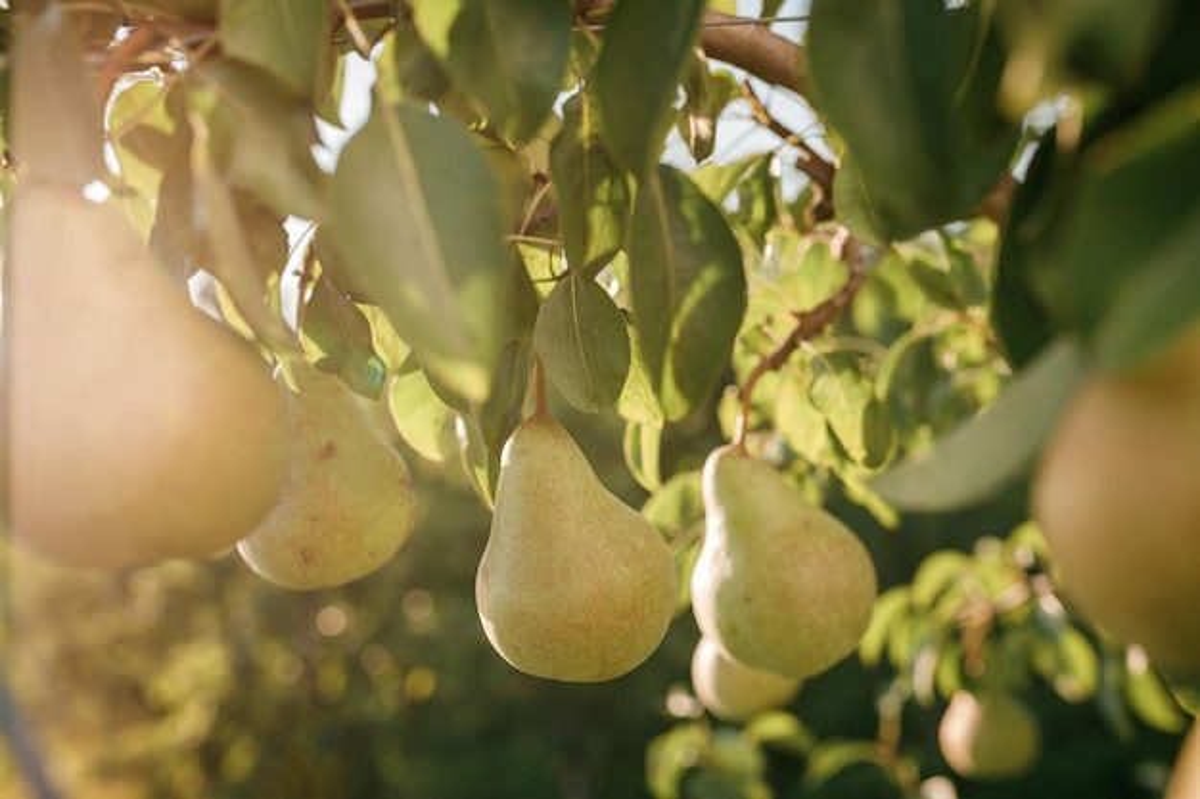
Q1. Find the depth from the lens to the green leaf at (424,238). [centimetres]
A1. About 48 centimetres.

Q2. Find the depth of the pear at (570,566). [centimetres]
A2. About 69 centimetres.

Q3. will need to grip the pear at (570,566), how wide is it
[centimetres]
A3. That'd be about 7 centimetres.

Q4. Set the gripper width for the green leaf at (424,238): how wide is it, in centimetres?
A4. Around 4 centimetres across.

